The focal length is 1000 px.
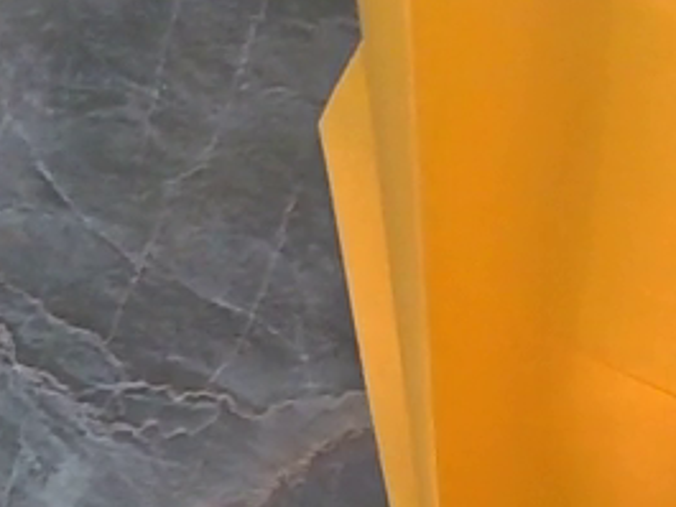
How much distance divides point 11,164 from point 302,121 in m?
0.035

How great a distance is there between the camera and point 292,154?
4.63 inches

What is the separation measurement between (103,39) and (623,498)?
8.1cm

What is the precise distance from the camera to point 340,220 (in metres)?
0.114

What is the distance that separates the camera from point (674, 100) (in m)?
0.097

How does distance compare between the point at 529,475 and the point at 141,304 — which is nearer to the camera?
the point at 529,475

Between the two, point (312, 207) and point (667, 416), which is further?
point (312, 207)

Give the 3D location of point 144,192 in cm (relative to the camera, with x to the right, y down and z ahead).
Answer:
(-2.2, -0.7, 12.1)

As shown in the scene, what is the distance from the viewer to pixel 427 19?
0.358 ft

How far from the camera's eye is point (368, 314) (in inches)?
4.39

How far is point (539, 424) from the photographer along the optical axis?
0.316 ft

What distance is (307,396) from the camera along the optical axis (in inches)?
4.38

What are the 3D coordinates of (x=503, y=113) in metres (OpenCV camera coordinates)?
(0.017, -0.014, 0.104)

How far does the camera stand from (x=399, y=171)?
110 millimetres

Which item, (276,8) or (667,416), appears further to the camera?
(276,8)

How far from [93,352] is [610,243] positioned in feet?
0.197

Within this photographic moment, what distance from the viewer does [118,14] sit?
0.413ft

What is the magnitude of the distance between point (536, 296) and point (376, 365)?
0.021 m

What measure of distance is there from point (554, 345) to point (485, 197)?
17mm

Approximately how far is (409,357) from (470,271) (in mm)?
12

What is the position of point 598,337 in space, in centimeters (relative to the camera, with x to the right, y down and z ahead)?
(2.6, 0.8, 9.6)
